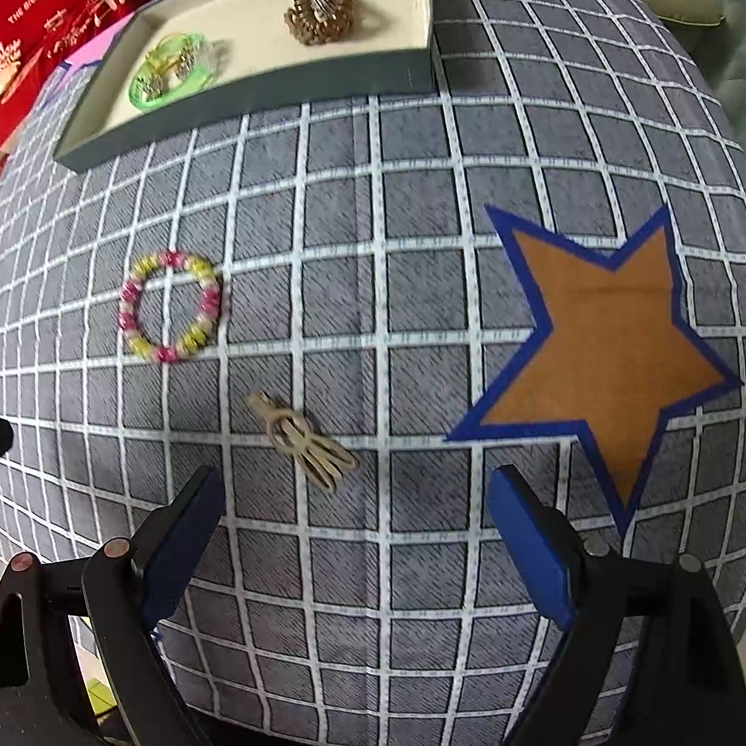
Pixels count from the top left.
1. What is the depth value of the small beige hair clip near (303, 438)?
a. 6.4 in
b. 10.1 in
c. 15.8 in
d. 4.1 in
a
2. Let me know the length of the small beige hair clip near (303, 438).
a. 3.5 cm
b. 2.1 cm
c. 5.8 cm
c
